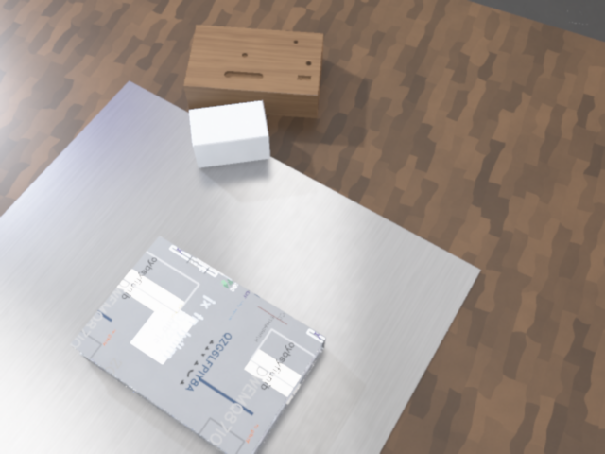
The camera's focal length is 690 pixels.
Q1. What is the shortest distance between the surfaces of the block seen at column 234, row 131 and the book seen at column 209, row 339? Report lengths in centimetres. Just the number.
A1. 9.5

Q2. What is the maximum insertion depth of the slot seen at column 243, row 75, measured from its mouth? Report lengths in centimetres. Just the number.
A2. 0.4

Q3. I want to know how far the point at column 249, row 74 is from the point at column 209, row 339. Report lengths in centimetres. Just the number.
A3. 28.7

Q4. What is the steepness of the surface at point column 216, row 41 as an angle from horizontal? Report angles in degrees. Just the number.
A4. 0

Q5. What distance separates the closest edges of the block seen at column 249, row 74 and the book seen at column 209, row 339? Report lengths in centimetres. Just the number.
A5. 16.8

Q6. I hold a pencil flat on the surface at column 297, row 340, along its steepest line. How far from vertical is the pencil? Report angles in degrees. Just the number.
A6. 90

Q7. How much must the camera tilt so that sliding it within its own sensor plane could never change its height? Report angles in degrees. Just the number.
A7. 27

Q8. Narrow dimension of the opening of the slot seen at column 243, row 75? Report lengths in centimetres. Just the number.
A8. 0.9

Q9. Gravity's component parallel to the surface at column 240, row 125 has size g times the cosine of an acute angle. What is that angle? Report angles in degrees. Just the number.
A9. 90

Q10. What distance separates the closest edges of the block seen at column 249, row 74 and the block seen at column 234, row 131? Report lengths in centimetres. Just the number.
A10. 1.3

